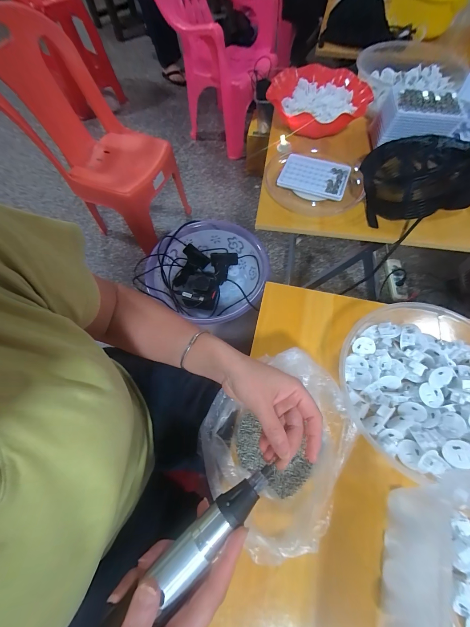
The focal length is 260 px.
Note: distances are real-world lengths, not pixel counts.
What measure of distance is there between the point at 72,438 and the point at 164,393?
0.755 feet

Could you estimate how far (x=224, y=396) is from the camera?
352mm

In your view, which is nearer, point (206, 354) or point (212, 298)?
point (206, 354)

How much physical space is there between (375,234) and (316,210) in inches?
4.85

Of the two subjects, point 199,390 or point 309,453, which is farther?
point 199,390

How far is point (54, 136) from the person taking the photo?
4.243 feet

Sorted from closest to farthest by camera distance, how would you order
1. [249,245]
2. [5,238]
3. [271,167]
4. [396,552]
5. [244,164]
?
[5,238] < [396,552] < [271,167] < [249,245] < [244,164]

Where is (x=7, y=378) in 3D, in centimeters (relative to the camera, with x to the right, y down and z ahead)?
(-16.1, 4.6, 18.5)

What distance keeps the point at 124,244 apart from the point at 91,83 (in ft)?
2.527

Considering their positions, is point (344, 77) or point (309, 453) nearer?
point (309, 453)

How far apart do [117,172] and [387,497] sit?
1.482 m

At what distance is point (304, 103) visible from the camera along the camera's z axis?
2.325 ft

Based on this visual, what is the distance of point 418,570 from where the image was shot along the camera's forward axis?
0.280 meters

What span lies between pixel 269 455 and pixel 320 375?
0.128 metres

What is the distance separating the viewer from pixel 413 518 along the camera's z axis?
1.005 feet

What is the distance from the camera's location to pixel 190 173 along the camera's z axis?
165.2 centimetres

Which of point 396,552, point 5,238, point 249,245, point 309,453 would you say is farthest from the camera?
point 249,245

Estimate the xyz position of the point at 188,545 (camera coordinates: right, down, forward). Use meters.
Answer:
(-0.039, 0.195, 0.219)

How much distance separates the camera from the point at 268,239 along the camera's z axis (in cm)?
125.8

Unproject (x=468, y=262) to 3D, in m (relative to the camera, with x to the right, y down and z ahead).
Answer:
(0.976, -0.213, 1.089)

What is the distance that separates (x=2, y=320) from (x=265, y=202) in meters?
0.485

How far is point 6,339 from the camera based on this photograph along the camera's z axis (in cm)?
18.8

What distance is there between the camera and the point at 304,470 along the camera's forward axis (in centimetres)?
33.9
